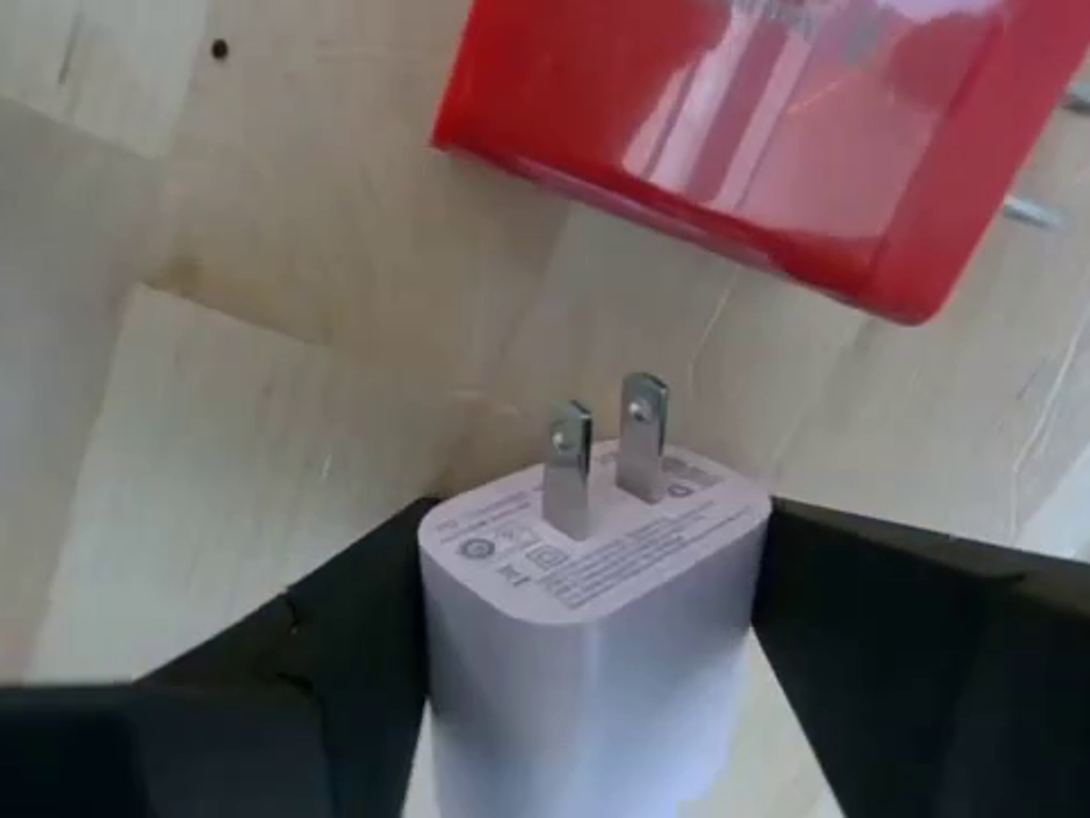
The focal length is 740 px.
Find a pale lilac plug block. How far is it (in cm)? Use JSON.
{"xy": [587, 614], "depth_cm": 7.6}
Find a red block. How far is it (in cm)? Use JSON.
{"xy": [782, 137], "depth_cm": 6.6}
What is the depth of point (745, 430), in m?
0.107
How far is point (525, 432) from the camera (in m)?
0.103
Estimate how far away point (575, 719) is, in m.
0.079
